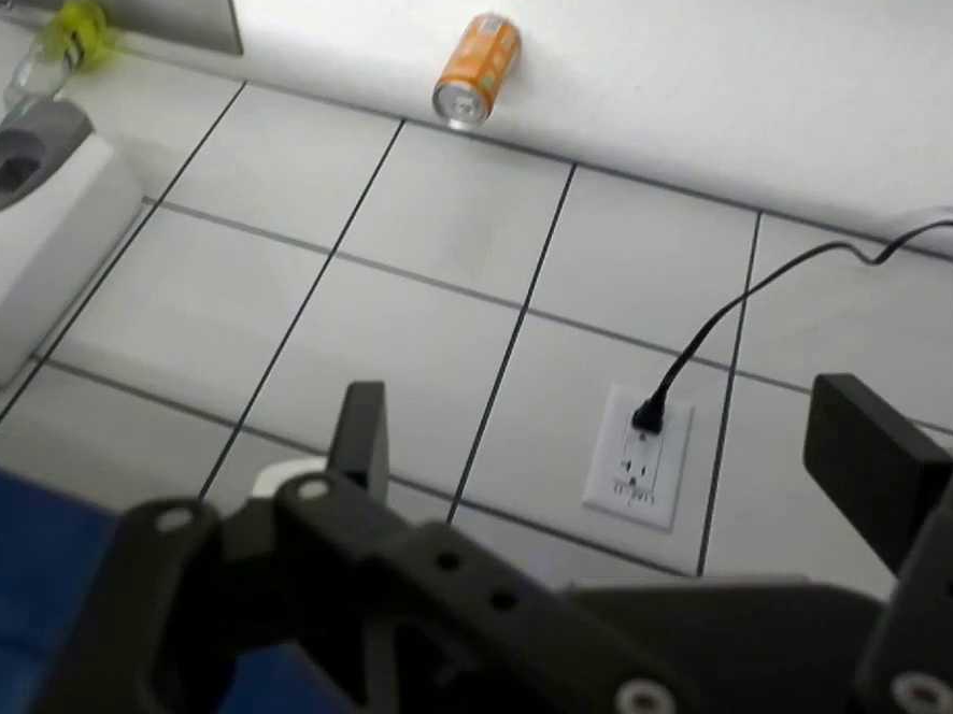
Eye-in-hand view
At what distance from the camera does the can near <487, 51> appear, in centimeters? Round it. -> Roughly 72 cm.
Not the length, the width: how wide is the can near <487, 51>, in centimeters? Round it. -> 5 cm or so.
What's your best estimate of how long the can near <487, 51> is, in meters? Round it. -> I'd put the can near <487, 51> at 0.11 m.
